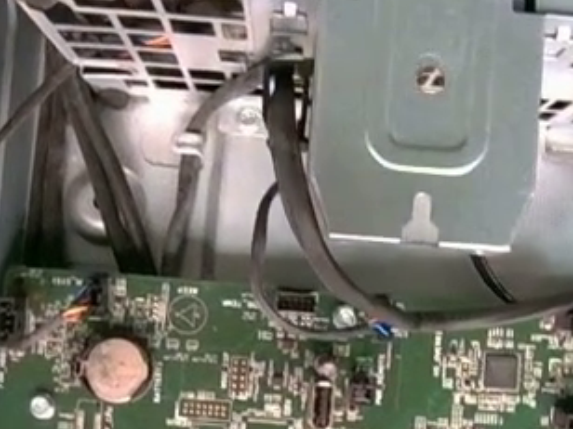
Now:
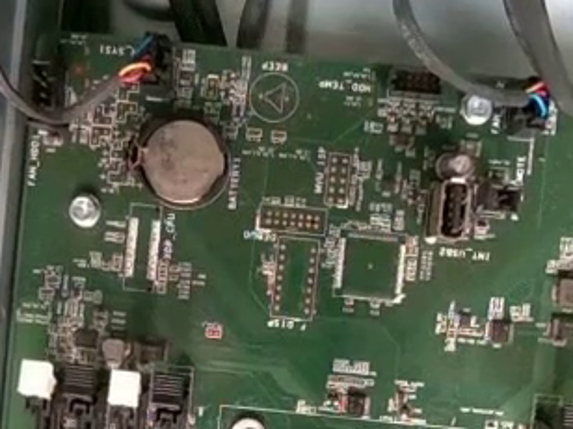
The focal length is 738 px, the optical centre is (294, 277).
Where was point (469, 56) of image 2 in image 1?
[345, 268]
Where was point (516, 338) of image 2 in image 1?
out of view
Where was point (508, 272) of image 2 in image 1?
out of view
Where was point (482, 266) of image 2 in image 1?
out of view
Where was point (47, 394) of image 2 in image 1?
out of view
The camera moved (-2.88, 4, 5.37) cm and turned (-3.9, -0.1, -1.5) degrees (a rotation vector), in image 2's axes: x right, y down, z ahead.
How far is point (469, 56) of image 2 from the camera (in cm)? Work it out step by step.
Same point in image 1: (345, 268)
Lens distortion: small
Without the rotation = (345, 268) rotated by (3.9, 0.1, 1.5) degrees = (347, 219)
Shift in y = 219 - 56 = 163 px
Pixels from centre = 219 - 277 = -58 px
Depth = (focal length * move down - pixels from centre * move ahead) / shift = (738 * 4 - (-58) * 5.37) / 163 = (2952 - (-311.46)) / 163 = 3263.46 / 163 = 20.0 cm
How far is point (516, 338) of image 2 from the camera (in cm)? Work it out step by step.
Same point in image 1: out of view, so can't triangulate
Depth ≈ 18.6 cm
